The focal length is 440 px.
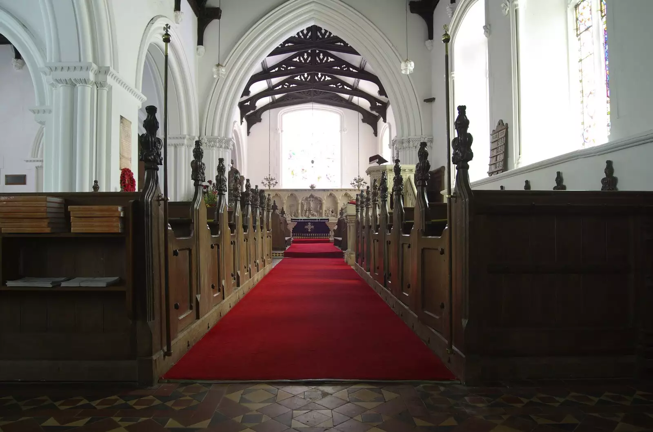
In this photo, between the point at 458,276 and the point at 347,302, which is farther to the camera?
the point at 347,302

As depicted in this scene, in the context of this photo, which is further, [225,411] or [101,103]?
[101,103]

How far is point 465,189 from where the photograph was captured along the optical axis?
2.13 metres

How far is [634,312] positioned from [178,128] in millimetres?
10282

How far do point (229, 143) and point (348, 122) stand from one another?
9.44 metres

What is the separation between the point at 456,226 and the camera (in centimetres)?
221

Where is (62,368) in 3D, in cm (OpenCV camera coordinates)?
(-129, 75, 214)

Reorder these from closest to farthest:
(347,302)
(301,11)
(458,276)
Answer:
(458,276)
(347,302)
(301,11)

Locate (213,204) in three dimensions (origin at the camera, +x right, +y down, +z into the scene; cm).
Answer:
(-244, -24, 941)

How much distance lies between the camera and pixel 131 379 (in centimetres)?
211

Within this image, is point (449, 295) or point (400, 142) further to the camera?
point (400, 142)

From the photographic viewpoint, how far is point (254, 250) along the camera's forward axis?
5641 mm

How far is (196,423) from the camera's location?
64.8 inches

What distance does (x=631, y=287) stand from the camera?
2.19m

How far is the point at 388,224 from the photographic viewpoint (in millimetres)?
4281

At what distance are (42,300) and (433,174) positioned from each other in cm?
958

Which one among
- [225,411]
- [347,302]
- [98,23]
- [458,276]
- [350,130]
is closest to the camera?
[225,411]

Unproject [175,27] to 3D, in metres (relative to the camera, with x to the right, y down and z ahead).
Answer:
(-3.19, -3.98, 9.20)

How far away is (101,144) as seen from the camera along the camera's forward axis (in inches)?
237

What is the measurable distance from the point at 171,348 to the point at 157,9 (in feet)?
25.6

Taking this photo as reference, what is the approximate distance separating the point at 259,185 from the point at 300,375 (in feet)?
59.0

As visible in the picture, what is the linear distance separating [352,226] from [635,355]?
633 cm

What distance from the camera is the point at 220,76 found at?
11.0 m
